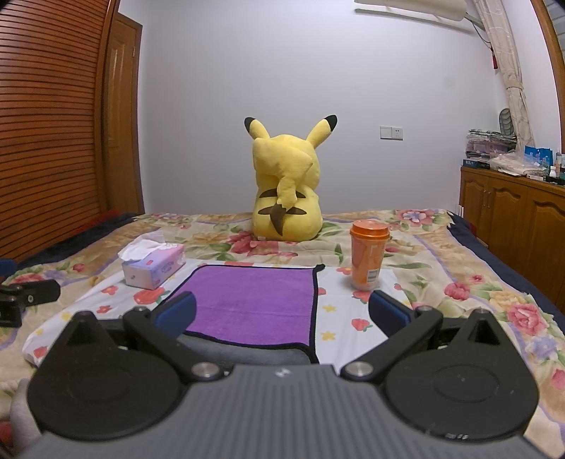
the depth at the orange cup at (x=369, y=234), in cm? 47.1 cm.
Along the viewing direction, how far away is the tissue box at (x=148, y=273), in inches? 19.5 in.
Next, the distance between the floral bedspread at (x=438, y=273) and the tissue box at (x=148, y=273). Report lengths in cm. 68.7 cm.
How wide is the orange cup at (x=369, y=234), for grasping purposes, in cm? 6.5 cm.
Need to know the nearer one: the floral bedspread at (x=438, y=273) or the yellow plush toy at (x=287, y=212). The floral bedspread.
